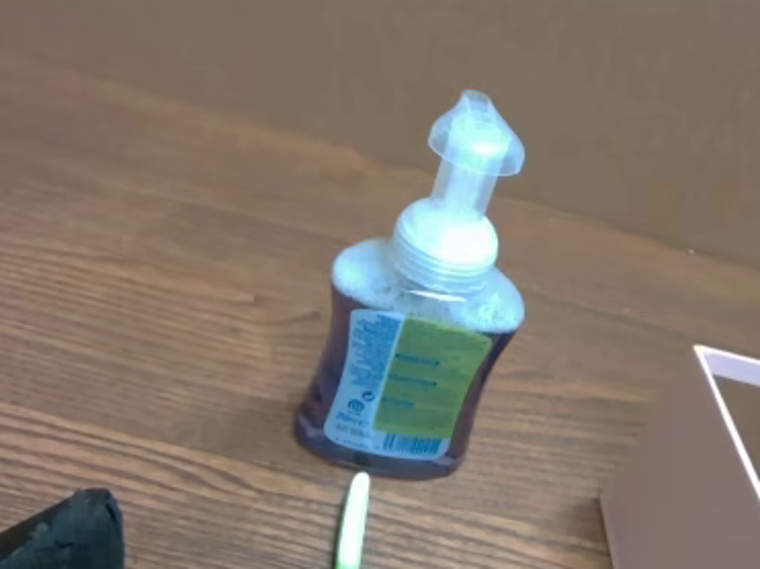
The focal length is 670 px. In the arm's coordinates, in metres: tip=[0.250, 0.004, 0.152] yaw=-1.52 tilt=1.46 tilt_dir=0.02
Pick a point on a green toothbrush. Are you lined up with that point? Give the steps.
Green toothbrush: pixel (357, 500)
Spot straight below the gripper: below the image
Gap right in the image ≈ 0.005 m
Gap up in the image ≈ 0.128 m
Image right, in the arm's axes = (cos(yaw), sin(yaw)) = (cos(-1.52), sin(-1.52)) = (0.051, -0.999)
Image up, in the arm's axes = (-sin(yaw), cos(yaw)) = (0.999, 0.051)
Move = gap right · image right + gap up · image up = 0.005 · (0.051, -0.999) + 0.128 · (0.999, 0.051) = (0.128, 0.002) m
New position = tip + move = (0.250, 0.004) + (0.128, 0.002) = (0.378, 0.006) m
Length of the move = √(0.128² + 0.002²) = 0.128 m
Lined up (within 0.02 m)? 0.128 ≥ 0.02, so no
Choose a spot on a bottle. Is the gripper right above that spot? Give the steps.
Bottle: pixel (425, 297)
Spot straight below the gripper: below the image
Gap right in the image ≈ 0.008 m
Gap up in the image ≈ 0.152 m
Image right, in the arm's axes = (cos(yaw), sin(yaw)) = (cos(-1.52), sin(-1.52)) = (0.051, -0.999)
Image up, in the arm's axes = (-sin(yaw), cos(yaw)) = (0.999, 0.051)
Move = gap right · image right + gap up · image up = 0.008 · (0.051, -0.999) + 0.152 · (0.999, 0.051) = (0.152, 0.000) m
New position = tip + move = (0.250, 0.004) + (0.152, 0.000) = (0.402, 0.004) m
Length of the move = √(0.152² + 0.000²) = 0.152 m
Lined up (within 0.02 m)? 0.152 ≥ 0.02, so no
